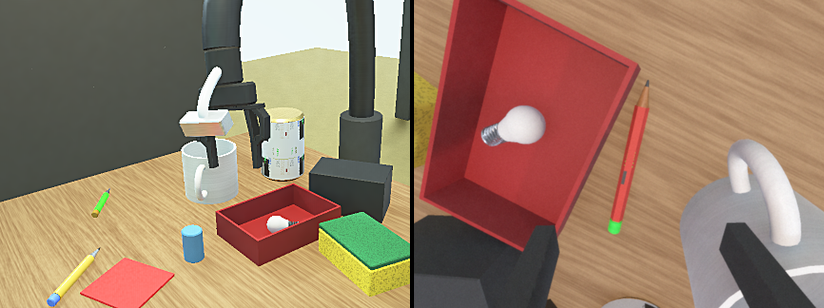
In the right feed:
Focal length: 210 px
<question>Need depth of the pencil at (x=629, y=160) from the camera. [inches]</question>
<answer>Approximately 5.7 in.</answer>
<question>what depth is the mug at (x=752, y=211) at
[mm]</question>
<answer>Approximately 109 mm.</answer>
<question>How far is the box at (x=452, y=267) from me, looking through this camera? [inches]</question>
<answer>Approximately 5.3 in.</answer>
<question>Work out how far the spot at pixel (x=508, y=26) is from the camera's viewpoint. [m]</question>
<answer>Approximately 0.135 m.</answer>
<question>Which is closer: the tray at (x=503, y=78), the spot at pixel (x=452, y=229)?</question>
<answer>The tray at (x=503, y=78).</answer>
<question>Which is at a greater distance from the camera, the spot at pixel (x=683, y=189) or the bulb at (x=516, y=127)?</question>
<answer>The spot at pixel (x=683, y=189).</answer>
